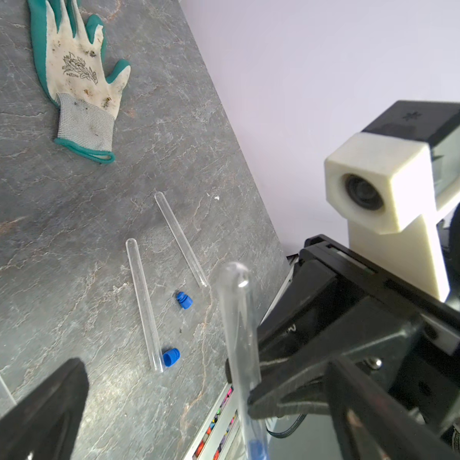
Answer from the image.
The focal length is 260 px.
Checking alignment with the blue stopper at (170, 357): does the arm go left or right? left
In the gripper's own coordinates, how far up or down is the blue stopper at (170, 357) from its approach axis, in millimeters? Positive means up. -178
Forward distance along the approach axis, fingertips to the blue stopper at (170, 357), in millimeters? 145
